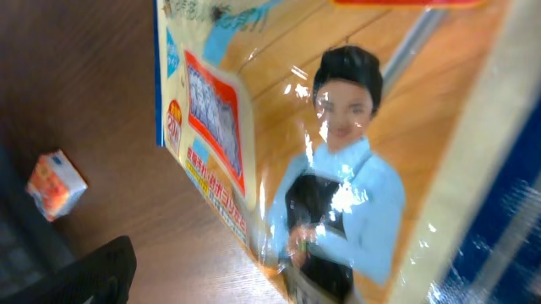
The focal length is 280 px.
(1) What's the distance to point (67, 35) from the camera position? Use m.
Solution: 0.252 meters.
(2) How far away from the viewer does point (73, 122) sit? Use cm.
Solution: 29.1 centimeters.
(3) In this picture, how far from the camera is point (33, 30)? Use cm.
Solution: 27.0 centimeters.
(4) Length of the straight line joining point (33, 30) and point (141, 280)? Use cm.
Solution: 29.8 centimeters.
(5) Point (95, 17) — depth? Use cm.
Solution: 23.0 centimeters.
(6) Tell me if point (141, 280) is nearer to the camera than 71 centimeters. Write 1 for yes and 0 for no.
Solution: 1
